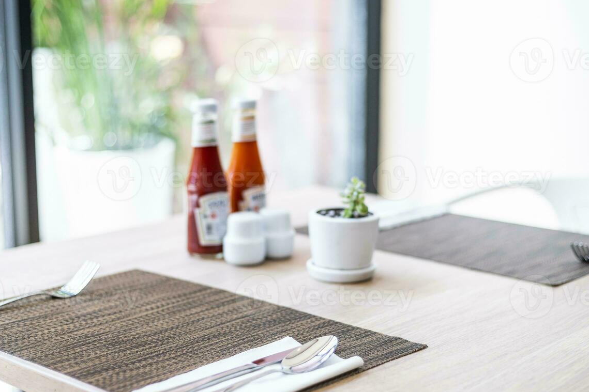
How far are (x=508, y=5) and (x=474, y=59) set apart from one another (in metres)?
0.20

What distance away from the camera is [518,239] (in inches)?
53.6

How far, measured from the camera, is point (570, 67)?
2.26m

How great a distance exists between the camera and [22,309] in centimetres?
100

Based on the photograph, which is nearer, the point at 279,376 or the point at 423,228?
the point at 279,376

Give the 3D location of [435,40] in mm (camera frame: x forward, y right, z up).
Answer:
(2623, 448, 496)

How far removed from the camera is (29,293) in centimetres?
106

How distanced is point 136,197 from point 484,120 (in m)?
1.07

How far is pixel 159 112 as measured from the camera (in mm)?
2344

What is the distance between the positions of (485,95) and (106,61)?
1.12m

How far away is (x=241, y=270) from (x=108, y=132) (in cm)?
114

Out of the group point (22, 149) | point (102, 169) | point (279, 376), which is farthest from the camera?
point (102, 169)

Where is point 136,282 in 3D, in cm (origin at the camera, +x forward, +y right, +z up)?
(112, -22, -12)

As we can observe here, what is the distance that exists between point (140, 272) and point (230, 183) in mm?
201

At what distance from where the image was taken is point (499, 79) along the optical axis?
2.45m

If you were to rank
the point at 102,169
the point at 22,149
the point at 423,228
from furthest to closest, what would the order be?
the point at 102,169, the point at 22,149, the point at 423,228

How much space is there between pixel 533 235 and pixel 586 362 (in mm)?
572

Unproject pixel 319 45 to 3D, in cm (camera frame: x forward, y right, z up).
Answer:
(272, 8, 50)

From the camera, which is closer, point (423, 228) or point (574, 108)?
point (423, 228)

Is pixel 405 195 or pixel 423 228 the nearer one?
pixel 423 228

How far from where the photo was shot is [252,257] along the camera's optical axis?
3.93 feet

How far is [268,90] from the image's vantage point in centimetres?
262

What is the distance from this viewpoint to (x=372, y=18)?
273 cm
